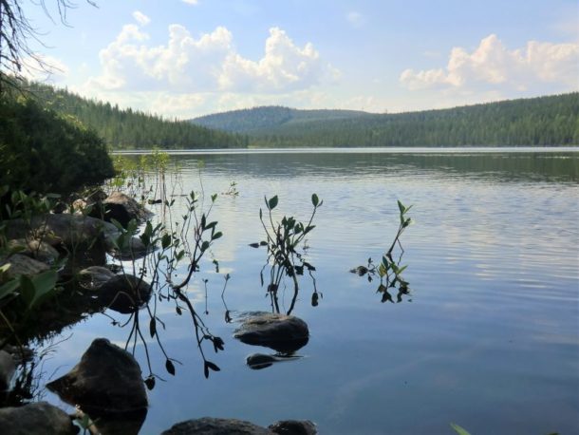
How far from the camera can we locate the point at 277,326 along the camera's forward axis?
9086 millimetres

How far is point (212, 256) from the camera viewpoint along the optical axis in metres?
16.1

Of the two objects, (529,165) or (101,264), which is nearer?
(101,264)

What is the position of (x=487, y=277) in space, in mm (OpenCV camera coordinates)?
(4581, 1395, 12906)

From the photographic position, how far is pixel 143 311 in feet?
35.1

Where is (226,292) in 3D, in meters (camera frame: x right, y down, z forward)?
(-1.37, 1.62, 12.12)

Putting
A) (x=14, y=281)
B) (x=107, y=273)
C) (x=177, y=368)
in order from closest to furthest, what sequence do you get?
(x=14, y=281) < (x=177, y=368) < (x=107, y=273)

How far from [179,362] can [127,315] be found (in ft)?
8.73

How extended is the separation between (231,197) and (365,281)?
20.1 meters

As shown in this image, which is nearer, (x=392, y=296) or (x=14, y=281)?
(x=14, y=281)

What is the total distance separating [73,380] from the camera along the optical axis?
701 centimetres

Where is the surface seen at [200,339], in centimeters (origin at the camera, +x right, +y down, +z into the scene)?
(-145, 199, 912)

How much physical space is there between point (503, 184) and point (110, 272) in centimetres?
3075

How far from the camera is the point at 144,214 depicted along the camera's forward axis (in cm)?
2531

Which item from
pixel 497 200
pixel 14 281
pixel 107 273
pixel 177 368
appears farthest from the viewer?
pixel 497 200

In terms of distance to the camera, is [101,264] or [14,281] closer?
[14,281]

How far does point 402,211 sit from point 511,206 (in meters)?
14.9

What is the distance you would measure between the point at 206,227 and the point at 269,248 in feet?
7.56

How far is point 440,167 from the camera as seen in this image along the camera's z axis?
59812 mm

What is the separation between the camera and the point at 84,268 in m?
14.6

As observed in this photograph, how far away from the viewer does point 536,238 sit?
1780 centimetres

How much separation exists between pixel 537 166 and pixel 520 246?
46973mm

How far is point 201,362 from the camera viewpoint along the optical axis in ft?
26.8
